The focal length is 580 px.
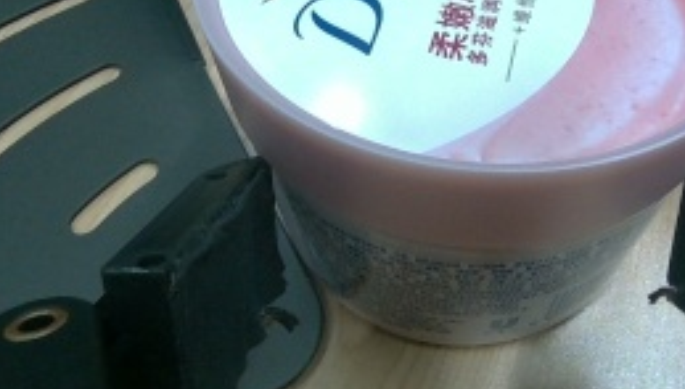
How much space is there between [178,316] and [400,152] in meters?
0.032

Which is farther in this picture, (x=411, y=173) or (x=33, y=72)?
(x=33, y=72)

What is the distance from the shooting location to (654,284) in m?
0.130

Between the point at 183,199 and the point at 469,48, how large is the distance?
46mm

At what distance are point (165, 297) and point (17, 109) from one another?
13.8 centimetres

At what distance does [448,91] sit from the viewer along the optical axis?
2.80 inches

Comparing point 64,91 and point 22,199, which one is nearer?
point 22,199

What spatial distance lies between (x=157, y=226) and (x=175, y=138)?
92mm

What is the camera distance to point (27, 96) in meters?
0.182

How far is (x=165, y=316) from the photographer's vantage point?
70 millimetres

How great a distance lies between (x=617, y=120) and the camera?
6.5 cm

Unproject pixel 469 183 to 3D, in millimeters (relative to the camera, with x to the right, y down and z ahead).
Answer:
(15, -1, 66)

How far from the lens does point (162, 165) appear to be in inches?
6.42

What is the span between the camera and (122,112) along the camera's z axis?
0.573ft

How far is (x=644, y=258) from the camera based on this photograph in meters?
0.133

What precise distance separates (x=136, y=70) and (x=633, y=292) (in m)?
0.154

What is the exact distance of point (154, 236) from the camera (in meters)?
0.077

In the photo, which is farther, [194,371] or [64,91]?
[64,91]

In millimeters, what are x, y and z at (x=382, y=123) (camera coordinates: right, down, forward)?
(5, -9, 70)

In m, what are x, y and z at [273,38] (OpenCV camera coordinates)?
(-0.009, -0.021, 0.078)

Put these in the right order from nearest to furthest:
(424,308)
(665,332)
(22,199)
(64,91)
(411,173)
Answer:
(411,173), (424,308), (665,332), (22,199), (64,91)

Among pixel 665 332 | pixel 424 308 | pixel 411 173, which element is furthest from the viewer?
pixel 665 332
